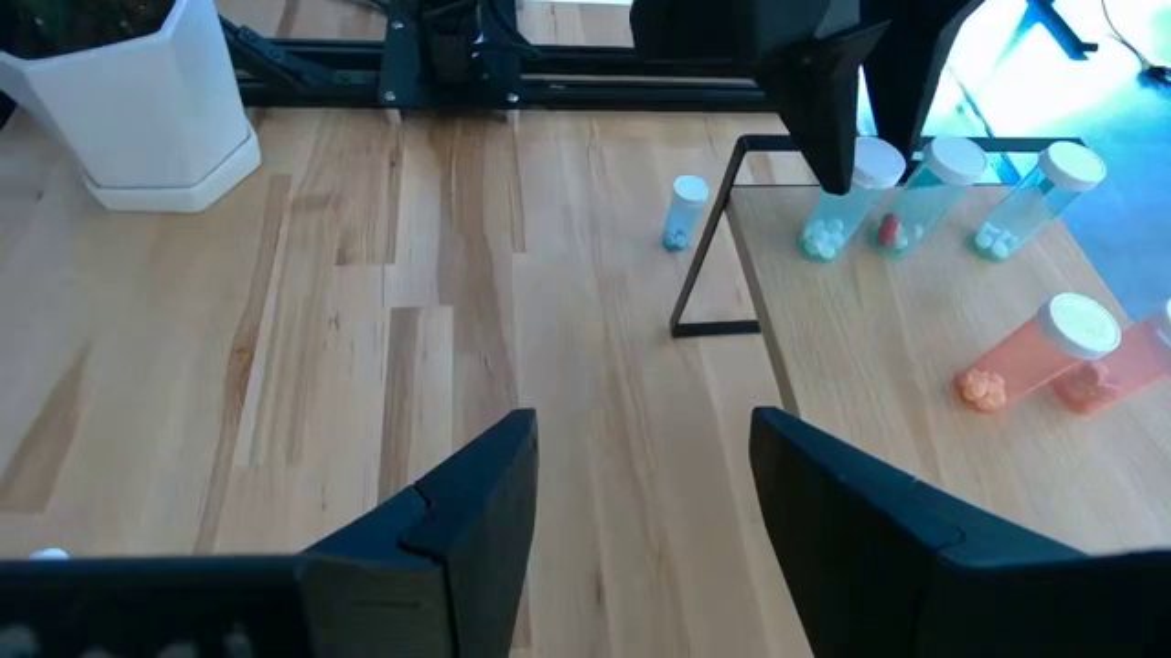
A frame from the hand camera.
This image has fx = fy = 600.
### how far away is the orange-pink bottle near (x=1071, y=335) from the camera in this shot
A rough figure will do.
215 mm

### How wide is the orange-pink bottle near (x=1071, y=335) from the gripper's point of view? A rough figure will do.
26 mm

